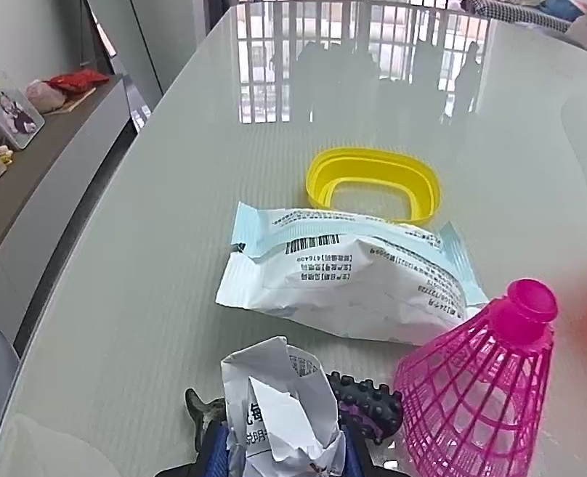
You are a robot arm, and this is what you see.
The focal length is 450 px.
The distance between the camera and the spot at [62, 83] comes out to 1347 millimeters.
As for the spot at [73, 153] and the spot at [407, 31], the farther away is the spot at [73, 153].
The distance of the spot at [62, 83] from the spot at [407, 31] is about 1220 millimeters.
